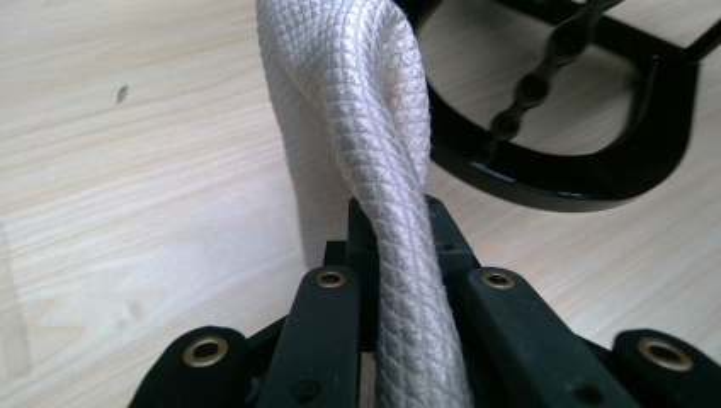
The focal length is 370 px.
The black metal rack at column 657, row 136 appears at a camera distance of 10.8 inches.
